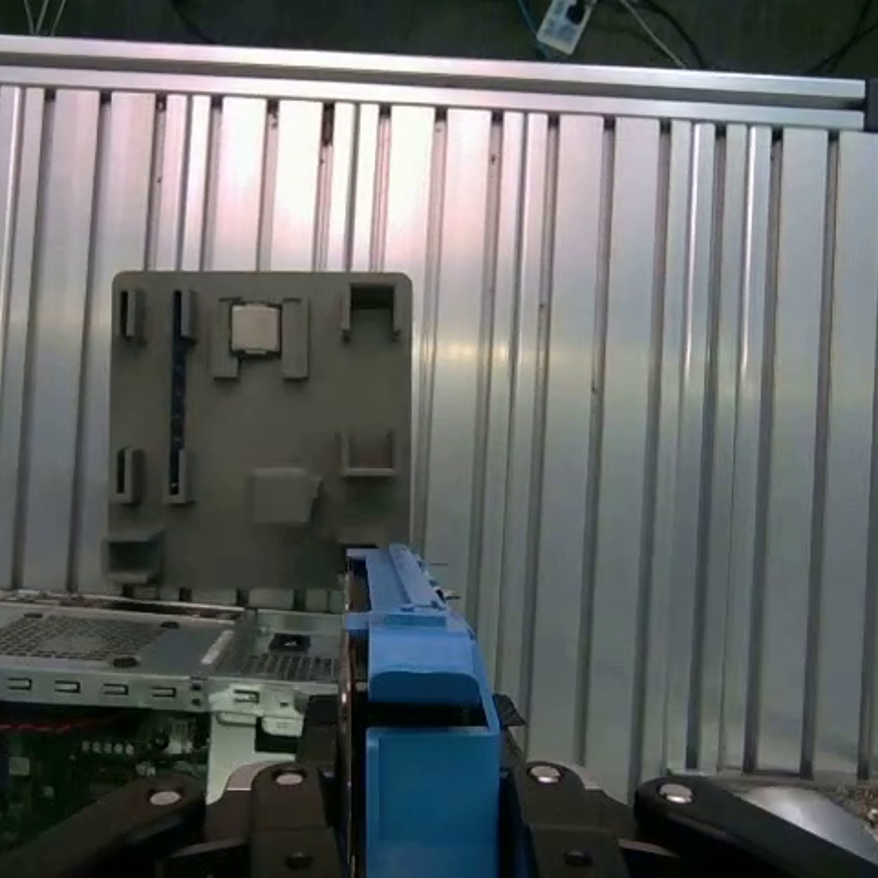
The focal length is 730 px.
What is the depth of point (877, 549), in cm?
50.3
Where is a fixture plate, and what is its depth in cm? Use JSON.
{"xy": [260, 428], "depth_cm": 49.7}
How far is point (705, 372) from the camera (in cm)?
50.7
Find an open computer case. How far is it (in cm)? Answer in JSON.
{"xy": [50, 639], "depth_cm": 38.0}
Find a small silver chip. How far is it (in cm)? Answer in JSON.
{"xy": [256, 326], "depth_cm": 49.1}
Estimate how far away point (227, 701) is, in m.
0.331
